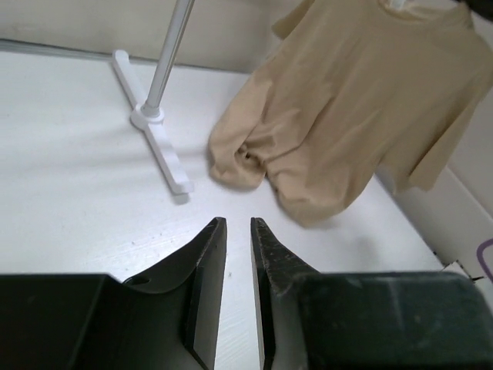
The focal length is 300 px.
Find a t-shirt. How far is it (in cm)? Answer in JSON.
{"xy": [347, 108], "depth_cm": 65.4}
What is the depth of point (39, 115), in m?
0.487
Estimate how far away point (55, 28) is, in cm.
57.8
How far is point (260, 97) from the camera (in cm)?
70.6
